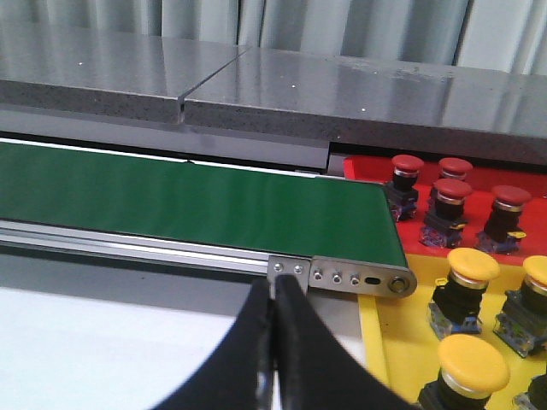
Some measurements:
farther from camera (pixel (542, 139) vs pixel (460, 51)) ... pixel (460, 51)
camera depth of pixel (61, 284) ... 38 centimeters
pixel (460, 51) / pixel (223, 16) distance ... 66 centimeters
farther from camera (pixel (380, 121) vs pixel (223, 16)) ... pixel (223, 16)
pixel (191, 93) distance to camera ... 63 centimeters
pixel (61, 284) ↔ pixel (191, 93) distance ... 35 centimeters
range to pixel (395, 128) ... 59 centimeters
